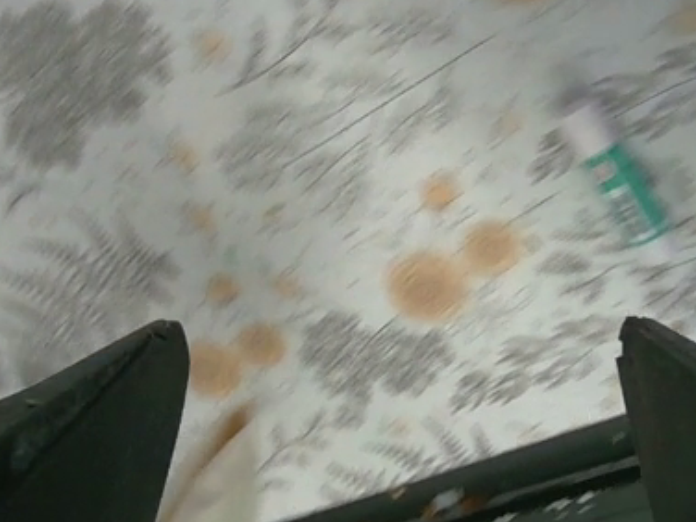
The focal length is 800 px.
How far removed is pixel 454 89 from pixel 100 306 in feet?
0.816

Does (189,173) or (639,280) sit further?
(189,173)

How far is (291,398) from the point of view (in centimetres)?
47.3

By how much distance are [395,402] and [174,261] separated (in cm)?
14.6

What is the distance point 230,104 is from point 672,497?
0.324 meters

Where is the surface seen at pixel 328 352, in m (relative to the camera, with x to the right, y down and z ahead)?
(-0.010, 0.051, 0.452)

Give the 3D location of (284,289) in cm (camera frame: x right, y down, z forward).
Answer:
(-3.4, 1.5, 44.2)

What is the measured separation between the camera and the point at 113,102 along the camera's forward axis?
420mm

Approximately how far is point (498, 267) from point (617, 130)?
90 millimetres

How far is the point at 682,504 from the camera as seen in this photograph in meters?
0.114

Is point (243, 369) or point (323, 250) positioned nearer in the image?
point (323, 250)

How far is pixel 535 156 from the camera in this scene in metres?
0.370

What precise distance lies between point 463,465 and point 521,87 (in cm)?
22.2

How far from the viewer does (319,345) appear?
1.481 ft

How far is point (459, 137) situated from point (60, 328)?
27.5 cm

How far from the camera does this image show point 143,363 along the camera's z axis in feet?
0.425

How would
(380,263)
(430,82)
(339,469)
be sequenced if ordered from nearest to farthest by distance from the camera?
(430,82), (380,263), (339,469)

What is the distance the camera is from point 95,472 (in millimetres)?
110

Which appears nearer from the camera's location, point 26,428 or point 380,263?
point 26,428

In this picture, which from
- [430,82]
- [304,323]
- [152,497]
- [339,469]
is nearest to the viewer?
[152,497]

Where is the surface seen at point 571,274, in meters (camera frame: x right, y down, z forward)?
(0.111, 0.007, 0.392)

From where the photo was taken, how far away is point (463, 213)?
1.290 feet

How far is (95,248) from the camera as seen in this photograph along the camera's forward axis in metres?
0.464
